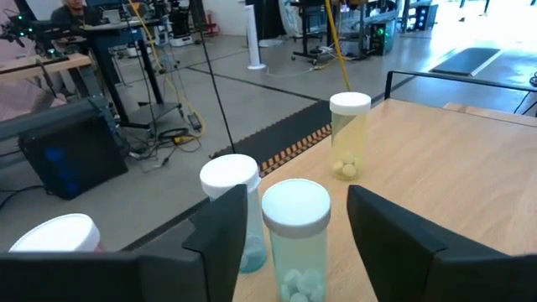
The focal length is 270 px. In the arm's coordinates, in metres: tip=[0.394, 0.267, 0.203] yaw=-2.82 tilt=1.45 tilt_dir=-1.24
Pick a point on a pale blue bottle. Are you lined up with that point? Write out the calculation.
Pale blue bottle: pixel (295, 239)
Going straight down, the gripper lands at: (295, 200)
Gap right in the picture: about -0.002 m
Gap up in the picture: about -0.017 m
Picture right, in the arm's axes = (cos(yaw), sin(yaw)) = (cos(-2.82), sin(-2.82)) = (-0.949, -0.316)
Picture up, in the arm's axes = (-sin(yaw), cos(yaw)) = (0.316, -0.949)
Move = gap right * picture right + gap up * picture up = -0.002 * (-0.949, -0.316) + (-0.017) * (0.316, -0.949) = (-0.003, 0.017) m
Target = tip + move = (0.394, 0.267) + (-0.003, 0.017) = (0.391, 0.284) m
Distance to move = sqrt((-0.003)^2 + 0.017^2) = 0.017 m
Lined up (within 0.02 m)? 0.017 < 0.02, so yes
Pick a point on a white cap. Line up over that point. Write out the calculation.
White cap: pixel (54, 236)
Going straight down, the gripper lands at: (295, 200)
Gap right in the picture: about -0.087 m
Gap up in the picture: about -0.017 m
Picture right, in the arm's axes = (cos(yaw), sin(yaw)) = (cos(-2.82), sin(-2.82)) = (-0.949, -0.316)
Picture up, in the arm's axes = (-sin(yaw), cos(yaw)) = (0.316, -0.949)
Move = gap right * picture right + gap up * picture up = -0.087 * (-0.949, -0.316) + (-0.017) * (0.316, -0.949) = (0.077, 0.044) m
Target = tip + move = (0.394, 0.267) + (0.077, 0.044) = (0.471, 0.311) m
Distance to move = sqrt(0.077^2 + 0.044^2) = 0.089 m
Lined up before the move (within 0.02 m)? 0.089 >= 0.02, so no
